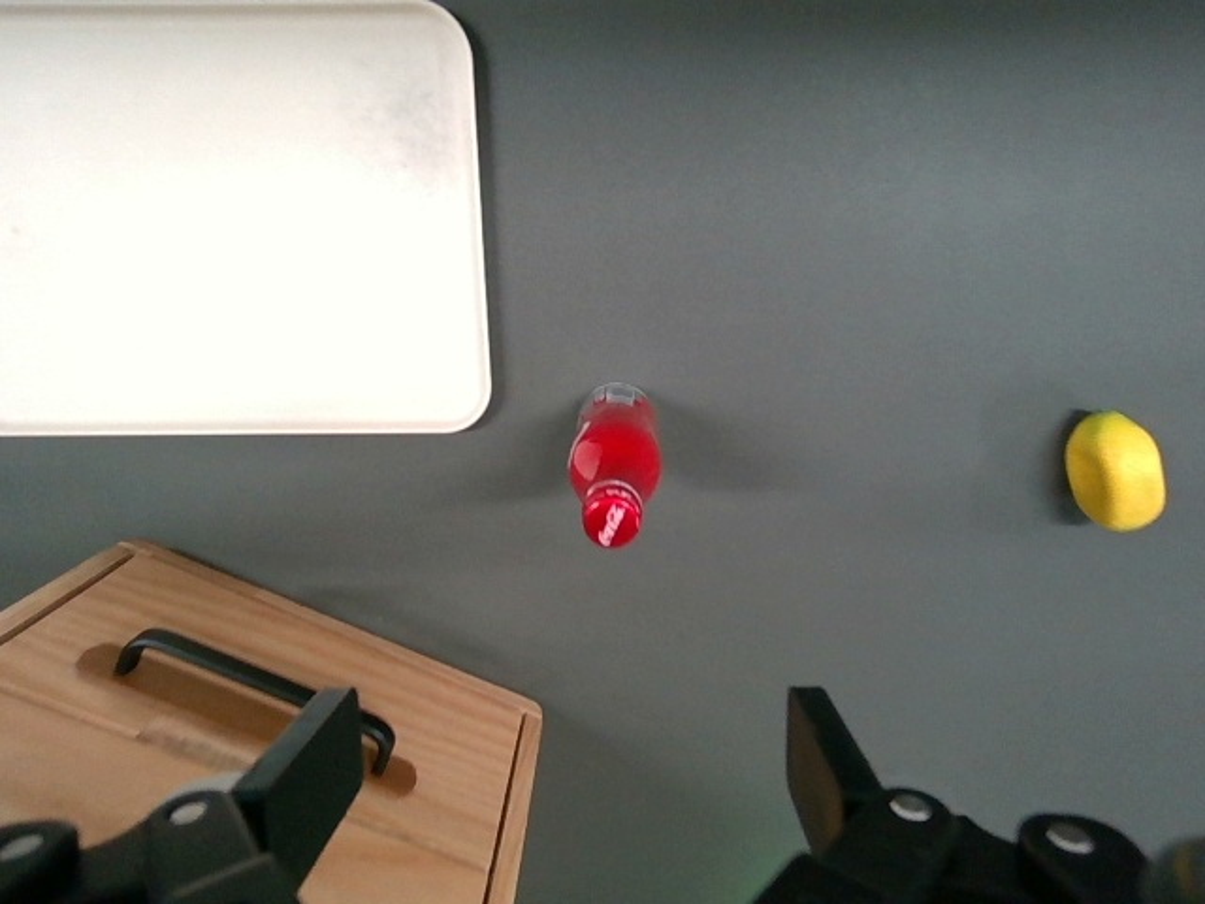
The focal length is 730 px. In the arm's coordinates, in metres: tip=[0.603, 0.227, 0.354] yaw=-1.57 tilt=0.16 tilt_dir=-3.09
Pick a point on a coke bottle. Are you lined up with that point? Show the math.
Coke bottle: pixel (616, 468)
Where the gripper would land: (593, 381)
Gap right in the image ≈ 0.013 m
Gap up in the image ≈ -0.018 m
Image right, in the arm's axes = (cos(yaw), sin(yaw)) = (cos(-1.57), sin(-1.57)) = (0.001, -1.000)
Image up, in the arm's axes = (-sin(yaw), cos(yaw)) = (1.000, 0.001)
Move = gap right × image right + gap up × image up = 0.013 × (0.001, -1.000) + (-0.018) × (1.000, 0.001) = (-0.018, -0.013) m
New position = tip + move = (0.603, 0.227) + (-0.018, -0.013) = (0.585, 0.214) m
Distance to move = √((-0.018)² + (-0.013)²) = 0.022 m
Lined up (within 0.02 m)? 0.022 ≥ 0.02, so no
